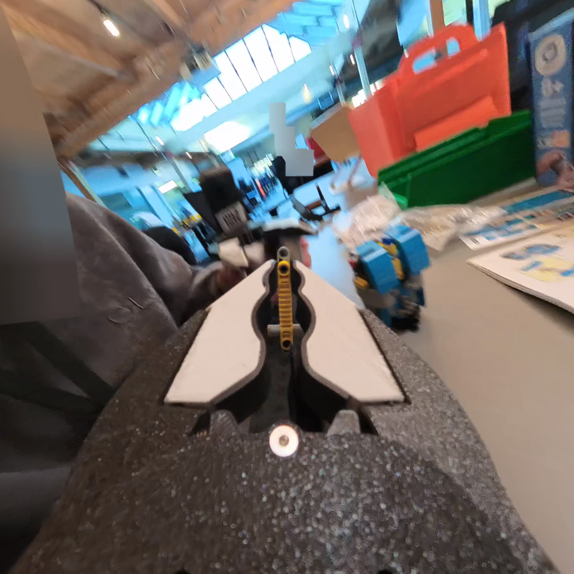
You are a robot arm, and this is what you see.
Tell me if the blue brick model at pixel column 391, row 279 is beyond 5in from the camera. Yes.
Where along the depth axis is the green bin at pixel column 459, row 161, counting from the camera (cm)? 45.0cm.
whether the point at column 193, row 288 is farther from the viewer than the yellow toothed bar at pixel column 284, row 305 Yes.
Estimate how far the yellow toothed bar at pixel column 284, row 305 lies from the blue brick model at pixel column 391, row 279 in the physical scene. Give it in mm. 151mm.
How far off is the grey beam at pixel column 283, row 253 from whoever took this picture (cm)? 14.6cm.
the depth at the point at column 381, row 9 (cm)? 486.2cm.
